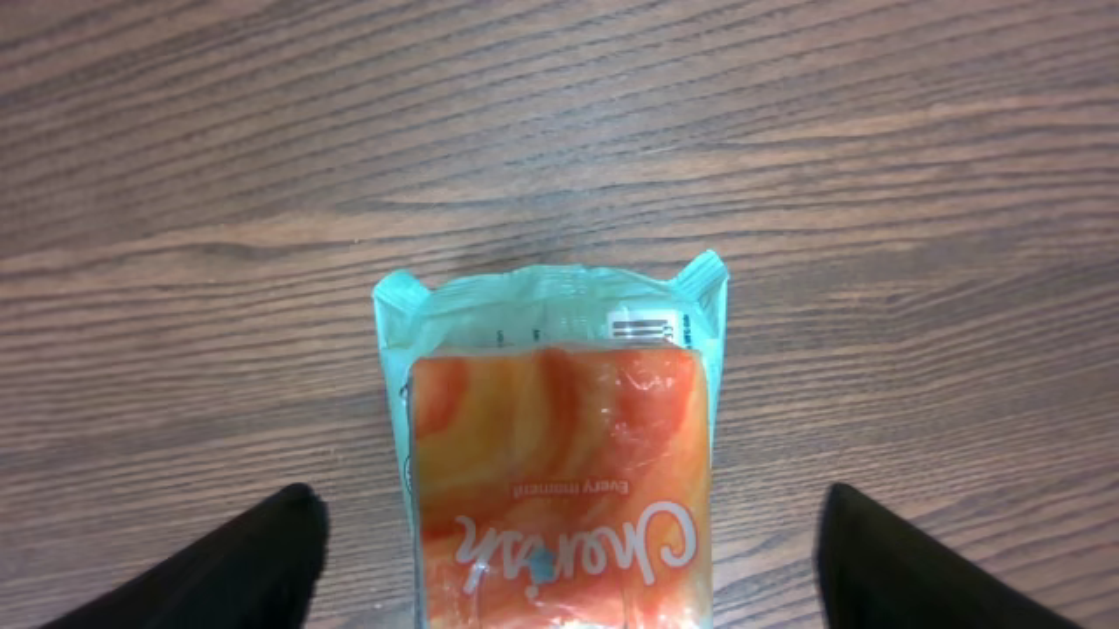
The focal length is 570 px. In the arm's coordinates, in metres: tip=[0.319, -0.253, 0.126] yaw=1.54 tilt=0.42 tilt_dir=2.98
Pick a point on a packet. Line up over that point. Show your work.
Packet: at (553, 360)
Spot straight below the gripper: (555, 517)
Error right in the picture ≈ 0.000 m
Error up in the picture ≈ 0.026 m
Picture right, in the arm's axes = (cos(yaw), sin(yaw)) = (cos(1.54), sin(1.54)) = (0.031, 1.000)
Picture up, in the arm's axes = (-sin(yaw), cos(yaw)) = (-1.000, 0.031)
Move = error right × picture right + error up × picture up = 0.000 × (0.031, 1.000) + 0.026 × (-1.000, 0.031) = (-0.026, 0.001) m
Goal = tip + move = (0.319, -0.253) + (-0.026, 0.001) = (0.293, -0.252) m
Distance to move = √((-0.026)² + 0.001²) = 0.026 m
Lined up before moving (within 0.02 m)? 0.026 ≥ 0.02, so no
